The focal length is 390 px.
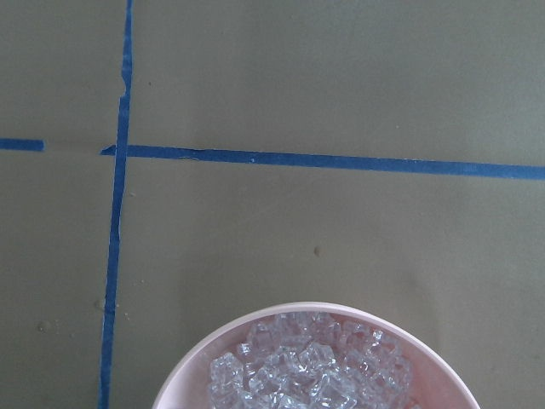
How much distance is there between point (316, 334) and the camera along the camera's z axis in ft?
0.901

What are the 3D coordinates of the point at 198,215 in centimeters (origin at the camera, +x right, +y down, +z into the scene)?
(-6.2, 1.0, 32.8)

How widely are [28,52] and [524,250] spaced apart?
0.444m

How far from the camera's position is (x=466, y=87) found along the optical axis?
303mm

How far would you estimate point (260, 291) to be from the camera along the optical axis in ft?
1.057

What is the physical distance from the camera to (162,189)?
0.332 meters

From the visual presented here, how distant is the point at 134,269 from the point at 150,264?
14 millimetres

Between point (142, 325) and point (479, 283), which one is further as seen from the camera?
point (142, 325)

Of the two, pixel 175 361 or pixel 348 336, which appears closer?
pixel 348 336

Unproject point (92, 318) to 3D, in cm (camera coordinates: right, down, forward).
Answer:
(-15.6, 9.9, 33.9)

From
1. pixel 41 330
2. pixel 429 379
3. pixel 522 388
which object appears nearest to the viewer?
pixel 429 379

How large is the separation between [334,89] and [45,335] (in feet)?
1.065

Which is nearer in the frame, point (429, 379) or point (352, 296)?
point (429, 379)

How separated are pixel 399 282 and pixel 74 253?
0.274m

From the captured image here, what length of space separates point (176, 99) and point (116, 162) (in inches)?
2.94

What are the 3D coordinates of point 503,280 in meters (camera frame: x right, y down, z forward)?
(0.176, 0.059, 0.301)

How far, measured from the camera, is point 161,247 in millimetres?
332

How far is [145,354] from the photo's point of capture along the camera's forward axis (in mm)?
334

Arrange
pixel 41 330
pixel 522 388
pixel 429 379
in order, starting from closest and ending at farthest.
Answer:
pixel 429 379 → pixel 522 388 → pixel 41 330

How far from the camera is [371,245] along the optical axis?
31.2 centimetres

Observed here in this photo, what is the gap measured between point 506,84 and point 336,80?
0.420ft

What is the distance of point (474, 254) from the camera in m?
0.303

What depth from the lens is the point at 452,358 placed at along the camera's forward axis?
305mm
